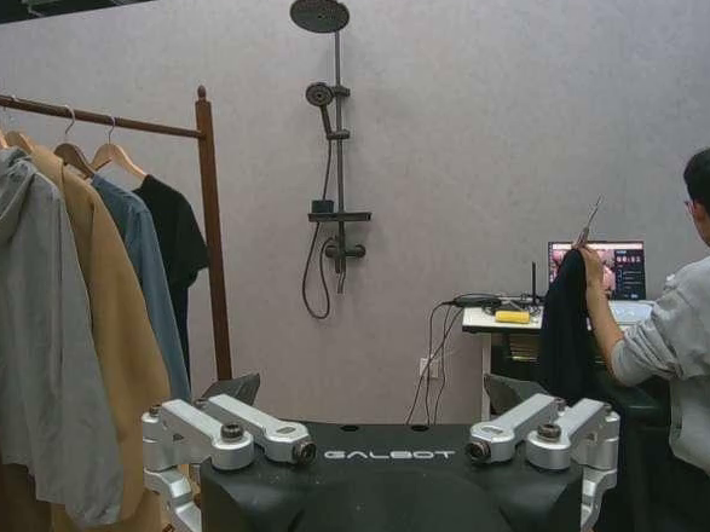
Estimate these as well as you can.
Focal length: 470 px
Input: What's the z-distance of the blue shirt at pixel 138,259 from the camera?
Output: 1.04 m
Input: Out of the black shirt at pixel 177,241 and the desk at pixel 501,325, which one is the farther away?
Output: the desk
Input: whats closer to the camera the spot at pixel 84,61 or the spot at pixel 104,290
Output: the spot at pixel 104,290
Input: Can you tell me whether the spot at pixel 298,409 or the spot at pixel 654,13 is closer to the camera?
Output: the spot at pixel 654,13
Input: does the camera sit more than 2.1 m from the spot at pixel 32,374
Output: no
Input: depth from camera for the spot at pixel 641,67
Output: 1.87 m
Input: Estimate the camera's range to the spot at pixel 679,148.
Output: 1.88 m
